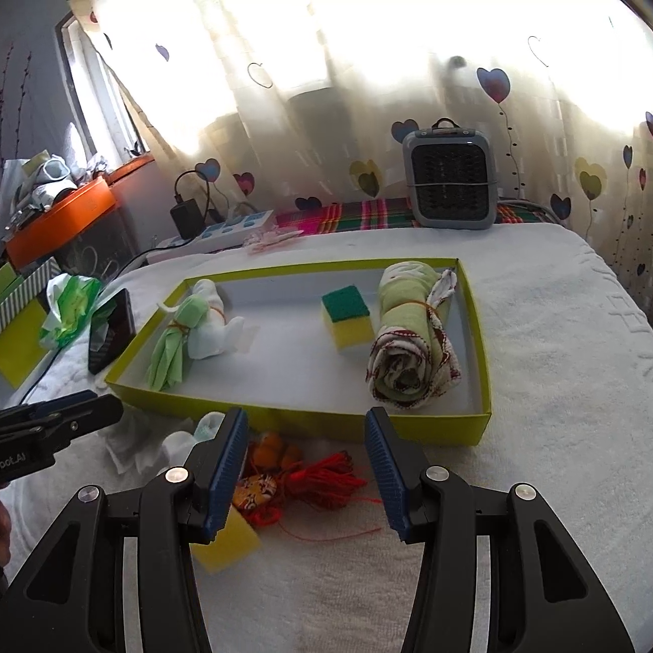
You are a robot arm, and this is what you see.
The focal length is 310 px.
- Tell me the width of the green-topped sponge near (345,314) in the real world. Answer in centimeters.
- 3 cm
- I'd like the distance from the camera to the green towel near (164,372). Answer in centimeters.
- 23 cm
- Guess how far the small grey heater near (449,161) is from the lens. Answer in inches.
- 12 in
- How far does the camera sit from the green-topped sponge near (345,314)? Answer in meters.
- 0.21 m
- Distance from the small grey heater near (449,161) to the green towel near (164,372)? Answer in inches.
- 15 in
